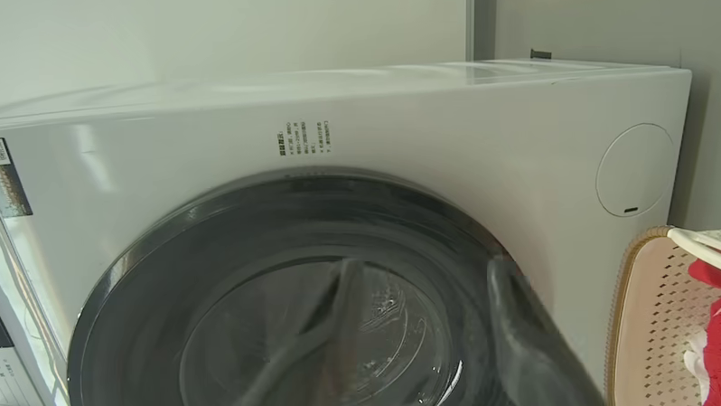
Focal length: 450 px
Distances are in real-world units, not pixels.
Can you measure pixel (643,380) to pixel (225,149)? -> Around 0.513 m.
Depth check: is pixel (571,14) in front of pixel (225,149) from the camera's point of view? -> No.
Who's closer to the camera, pixel (75,107) or pixel (648,61)? -> Pixel (75,107).
how far apart pixel (648,61) and pixel (695,306) -> Around 0.337 m.
